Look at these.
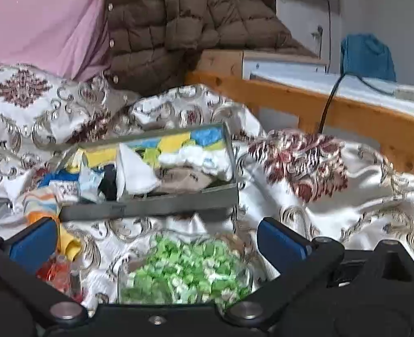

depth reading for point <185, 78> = 35 in.
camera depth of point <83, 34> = 49 in.
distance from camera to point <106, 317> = 2 in.
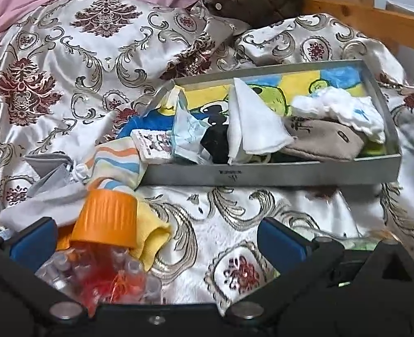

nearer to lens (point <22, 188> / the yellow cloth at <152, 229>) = The yellow cloth at <152, 229>.
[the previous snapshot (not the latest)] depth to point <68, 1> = 46 in.
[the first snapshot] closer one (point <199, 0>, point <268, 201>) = Point <268, 201>.
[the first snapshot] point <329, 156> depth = 15 in.
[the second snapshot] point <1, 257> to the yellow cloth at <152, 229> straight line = 8 in.
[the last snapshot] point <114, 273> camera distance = 9 in.
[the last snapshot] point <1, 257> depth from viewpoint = 3 in.
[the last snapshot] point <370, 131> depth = 12 in.
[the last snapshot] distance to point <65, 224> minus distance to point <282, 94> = -7 in.
